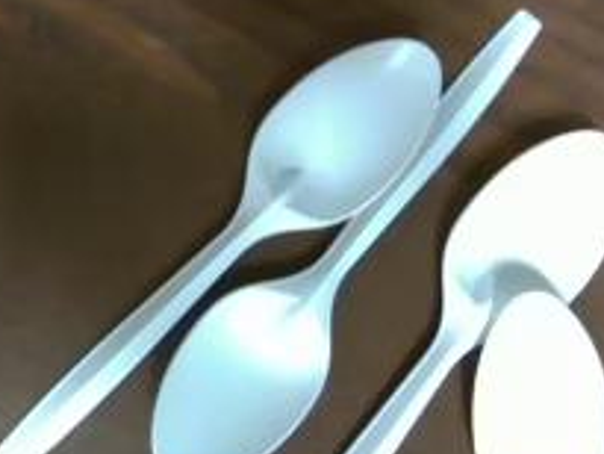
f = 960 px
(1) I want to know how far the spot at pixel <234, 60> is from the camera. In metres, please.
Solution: 0.278 metres.
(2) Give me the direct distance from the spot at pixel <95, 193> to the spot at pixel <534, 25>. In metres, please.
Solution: 0.136 metres.
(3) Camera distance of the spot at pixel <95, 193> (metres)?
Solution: 0.262 metres.
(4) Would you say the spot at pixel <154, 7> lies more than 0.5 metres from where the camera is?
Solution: No.
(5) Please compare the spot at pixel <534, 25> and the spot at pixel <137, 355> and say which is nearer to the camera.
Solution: The spot at pixel <137, 355>.
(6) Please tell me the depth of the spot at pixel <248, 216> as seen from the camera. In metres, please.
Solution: 0.265 metres.
